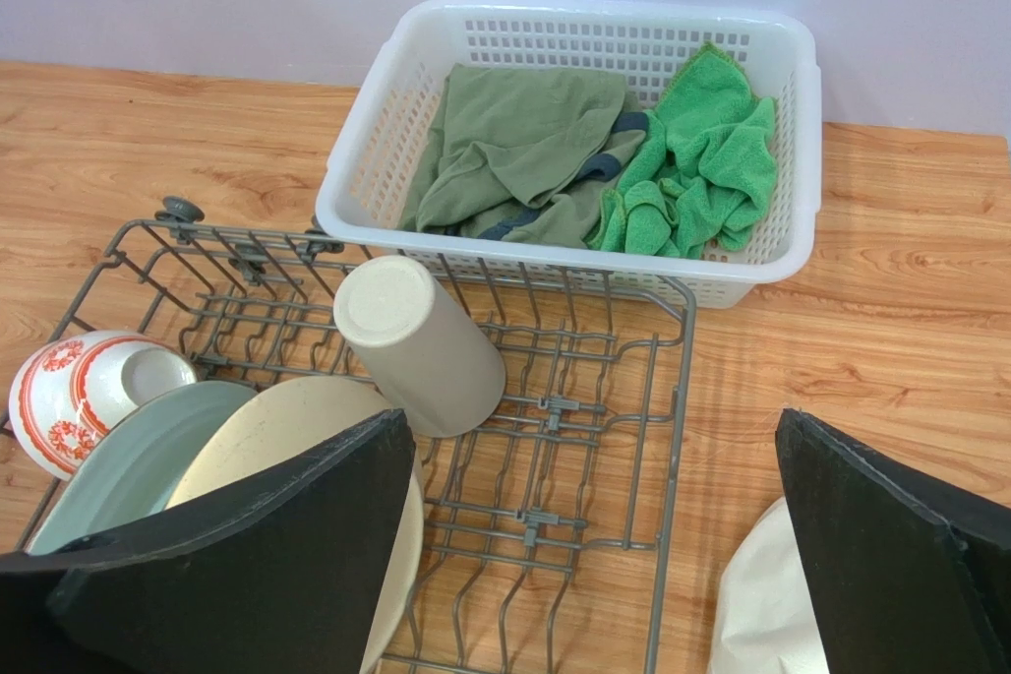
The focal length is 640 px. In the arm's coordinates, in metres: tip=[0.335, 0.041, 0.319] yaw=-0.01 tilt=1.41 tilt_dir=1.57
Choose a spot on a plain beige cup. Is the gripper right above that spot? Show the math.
Plain beige cup: at (432, 360)
Spot straight below the gripper: (621, 612)
Error right in the image ≈ -0.107 m
Error up in the image ≈ 0.124 m
Image right, in the arm's axes = (cos(yaw), sin(yaw)) = (cos(-0.01), sin(-0.01)) = (1.000, -0.010)
Image up, in the arm's axes = (-sin(yaw), cos(yaw)) = (0.010, 1.000)
Move = error right × image right + error up × image up = -0.107 × (1.000, -0.010) + 0.124 × (0.010, 1.000) = (-0.106, 0.125) m
Goal = tip + move = (0.335, 0.041) + (-0.106, 0.125) = (0.229, 0.166) m
Length of the move = √((-0.106)² + 0.125²) = 0.164 m
Lined up (within 0.02 m)? 0.164 ≥ 0.02, so no
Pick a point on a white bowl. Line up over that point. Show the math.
White bowl: at (104, 370)
Spot straight below the gripper: (621, 612)
Error right in the image ≈ -0.323 m
Error up in the image ≈ 0.130 m
Image right, in the arm's axes = (cos(yaw), sin(yaw)) = (cos(-0.01), sin(-0.01)) = (1.000, -0.010)
Image up, in the arm's axes = (-sin(yaw), cos(yaw)) = (0.010, 1.000)
Move = error right × image right + error up × image up = -0.323 × (1.000, -0.010) + 0.130 × (0.010, 1.000) = (-0.322, 0.133) m
Goal = tip + move = (0.335, 0.041) + (-0.322, 0.133) = (0.013, 0.174) m
Length of the move = √((-0.322)² + 0.133²) = 0.348 m
Lined up already (within 0.02 m)? 0.348 ≥ 0.02, so no
